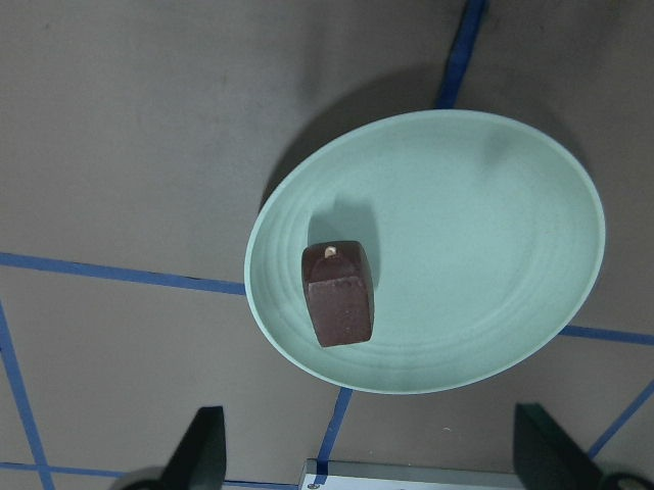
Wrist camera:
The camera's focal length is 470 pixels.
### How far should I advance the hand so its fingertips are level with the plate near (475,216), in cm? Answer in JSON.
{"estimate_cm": 11.3}

